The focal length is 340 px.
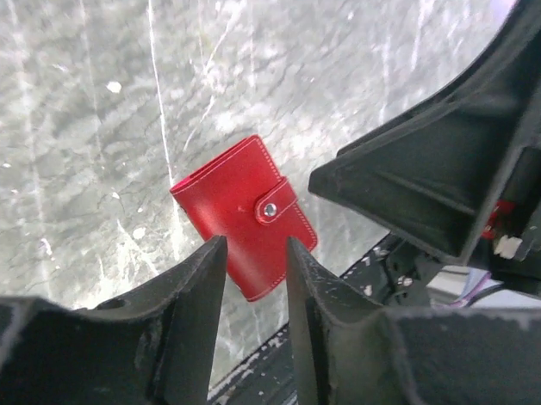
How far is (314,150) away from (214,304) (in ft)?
0.638

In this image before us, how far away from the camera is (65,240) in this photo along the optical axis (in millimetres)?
202

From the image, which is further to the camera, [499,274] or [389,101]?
[389,101]

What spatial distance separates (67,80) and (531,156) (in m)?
0.242

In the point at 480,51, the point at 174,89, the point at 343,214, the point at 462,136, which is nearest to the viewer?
the point at 462,136

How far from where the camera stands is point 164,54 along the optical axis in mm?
226

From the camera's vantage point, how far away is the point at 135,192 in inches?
8.72

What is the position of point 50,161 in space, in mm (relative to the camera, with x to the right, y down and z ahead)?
(-129, -24, 196)

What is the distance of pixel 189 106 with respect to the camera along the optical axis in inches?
9.34

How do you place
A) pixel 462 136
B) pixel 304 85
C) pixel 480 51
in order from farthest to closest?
pixel 480 51, pixel 304 85, pixel 462 136

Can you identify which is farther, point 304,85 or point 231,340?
point 304,85

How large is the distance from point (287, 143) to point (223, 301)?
137mm

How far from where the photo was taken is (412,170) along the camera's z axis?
0.486ft

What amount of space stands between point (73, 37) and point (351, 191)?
7.29 inches

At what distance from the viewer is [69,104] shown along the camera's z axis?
0.199 meters

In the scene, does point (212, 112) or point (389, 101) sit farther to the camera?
point (389, 101)

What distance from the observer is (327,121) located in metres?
0.303

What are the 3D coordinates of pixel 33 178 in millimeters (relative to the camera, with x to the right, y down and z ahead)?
(-137, -14, 192)

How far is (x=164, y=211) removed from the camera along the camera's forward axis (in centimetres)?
23.2

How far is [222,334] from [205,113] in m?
0.168

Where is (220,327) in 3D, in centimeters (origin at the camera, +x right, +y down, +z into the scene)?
(-3.9, 9.6, 25.9)

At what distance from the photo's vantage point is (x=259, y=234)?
25.1 centimetres
